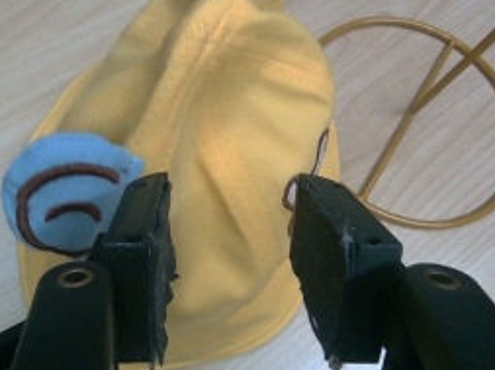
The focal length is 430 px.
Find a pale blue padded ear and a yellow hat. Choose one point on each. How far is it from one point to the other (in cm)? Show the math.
Pale blue padded ear: pixel (67, 177), depth ≈ 11.8 cm
Yellow hat: pixel (206, 92), depth ≈ 14.7 cm
Difference in the image plane ≈ 5.0 cm
Depth difference = 14.7 - 11.8 = 2.9 cm
Distance = √(difference in the image plane² + depth difference²) = √(5.0² + 2.9²) = 5.8 cm
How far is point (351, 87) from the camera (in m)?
0.29
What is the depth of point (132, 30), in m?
0.20
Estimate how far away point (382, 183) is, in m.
0.27
